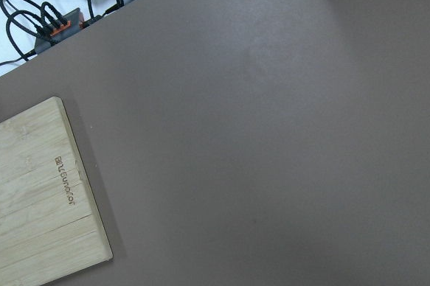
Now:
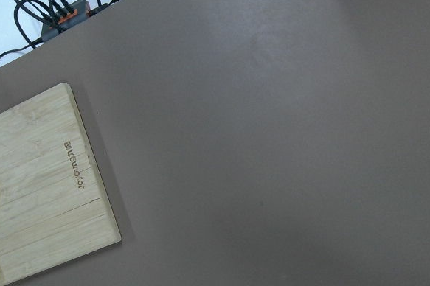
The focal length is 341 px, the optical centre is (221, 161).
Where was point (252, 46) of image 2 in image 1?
[245, 60]
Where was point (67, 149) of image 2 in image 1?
[58, 164]
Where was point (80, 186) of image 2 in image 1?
[70, 202]
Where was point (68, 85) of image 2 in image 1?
[59, 99]
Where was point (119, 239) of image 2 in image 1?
[110, 256]
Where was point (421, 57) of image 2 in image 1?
[418, 71]
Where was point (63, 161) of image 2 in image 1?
[54, 177]
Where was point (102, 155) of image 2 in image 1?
[93, 170]
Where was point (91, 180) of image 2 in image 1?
[82, 197]
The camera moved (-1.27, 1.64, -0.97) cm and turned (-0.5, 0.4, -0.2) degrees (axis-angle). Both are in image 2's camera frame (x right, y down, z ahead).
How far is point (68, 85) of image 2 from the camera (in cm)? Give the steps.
Same point in image 1: (59, 99)
Lens distortion: small
Corrected for the turn = (59, 99) rotated by (0.5, -0.4, 0.2) degrees = (56, 95)
Parallax in x = 56 − 68 = -12 px
Pixels from centre = 56 − 221 = -165 px
Depth = (focal length × move right − pixels from centre × move ahead) ÷ parallax = (341 × (-1.27) − (-165) × (-0.97)) ÷ (-12) = (-433.07 − 160.05) ÷ (-12) = -593.12 ÷ (-12) = 49.4 cm
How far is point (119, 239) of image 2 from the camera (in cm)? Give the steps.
Same point in image 1: (110, 256)
Lens distortion: small
Corrected for the turn = (110, 256) rotated by (0.5, -0.4, 0.2) degrees = (107, 253)
Parallax in y = 253 − 239 = 14 px
Pixels from centre = 253 − 161 = 92 px
Depth = (focal length × move down − pixels from centre × move ahead) ÷ parallax = (341 × 1.64 − 92 × (-0.97)) ÷ 14 = (559.24 − (-89.24)) ÷ 14 = 648.48 ÷ 14 = 46.3 cm
